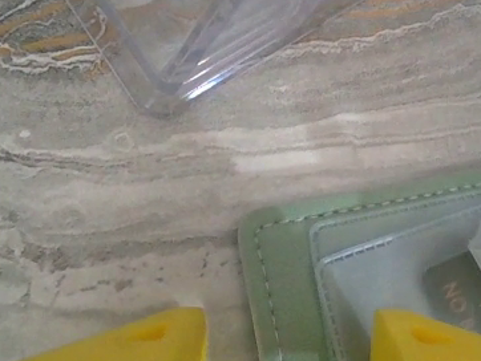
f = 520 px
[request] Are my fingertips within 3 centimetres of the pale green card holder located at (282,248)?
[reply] yes
